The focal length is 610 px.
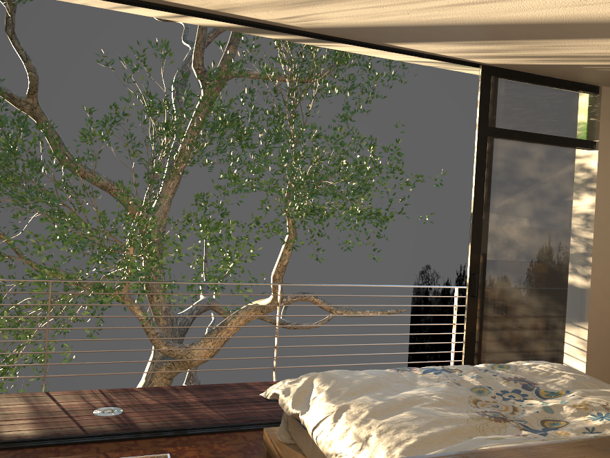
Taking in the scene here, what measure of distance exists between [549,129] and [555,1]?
240cm

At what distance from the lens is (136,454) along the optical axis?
11.1 feet

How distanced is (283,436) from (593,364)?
2.88 m

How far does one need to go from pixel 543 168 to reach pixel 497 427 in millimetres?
2683

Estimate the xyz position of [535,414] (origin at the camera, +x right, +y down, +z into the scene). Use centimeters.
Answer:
(95, 76, 247)

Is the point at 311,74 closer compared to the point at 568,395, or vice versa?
the point at 568,395

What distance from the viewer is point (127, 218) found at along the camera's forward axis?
707cm

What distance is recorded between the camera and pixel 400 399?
251 cm

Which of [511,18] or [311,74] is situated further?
[311,74]

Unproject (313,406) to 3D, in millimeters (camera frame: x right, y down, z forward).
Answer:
(40, 761, 2644)

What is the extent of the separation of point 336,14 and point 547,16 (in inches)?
42.3

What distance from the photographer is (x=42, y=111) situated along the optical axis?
431 inches

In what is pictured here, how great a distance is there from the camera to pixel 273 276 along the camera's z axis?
1032 cm

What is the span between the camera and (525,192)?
4.36 meters

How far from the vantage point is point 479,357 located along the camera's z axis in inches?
169

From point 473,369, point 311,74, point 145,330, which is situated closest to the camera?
point 473,369

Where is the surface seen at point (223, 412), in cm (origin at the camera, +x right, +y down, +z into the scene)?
(-53, 120, 410)

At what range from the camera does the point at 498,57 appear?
12.4 ft

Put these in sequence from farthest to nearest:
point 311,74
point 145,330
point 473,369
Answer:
point 145,330, point 311,74, point 473,369

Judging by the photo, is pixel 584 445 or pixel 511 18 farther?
pixel 511 18

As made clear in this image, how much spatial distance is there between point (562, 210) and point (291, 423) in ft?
9.01

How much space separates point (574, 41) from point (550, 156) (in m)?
1.67

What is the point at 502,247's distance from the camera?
432 cm
